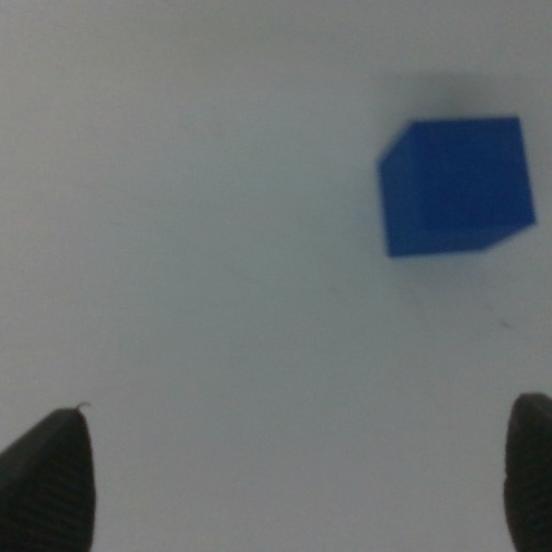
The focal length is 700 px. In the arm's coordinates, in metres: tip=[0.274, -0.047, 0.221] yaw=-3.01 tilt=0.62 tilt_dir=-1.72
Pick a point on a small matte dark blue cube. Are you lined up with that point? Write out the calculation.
Small matte dark blue cube: pixel (453, 166)
Where the gripper would land if lowered vertically: (204, 448)
Offset right in the image ≈ 0.105 m
Offset up in the image ≈ 0.116 m
Image right, in the arm's axes = (cos(yaw), sin(yaw)) = (cos(-3.01), sin(-3.01)) = (-0.991, -0.131)
Image up, in the arm's axes = (-sin(yaw), cos(yaw)) = (0.131, -0.991)
Move = offset right × image right + offset up × image up = 0.105 × (-0.991, -0.131) + 0.116 × (0.131, -0.991) = (-0.089, -0.129) m
New position = tip + move = (0.274, -0.047) + (-0.089, -0.129) = (0.185, -0.176) m
Length of the move = √((-0.089)² + (-0.129)²) = 0.157 m
Lined up (within 0.02 m)? 0.157 ≥ 0.02, so no
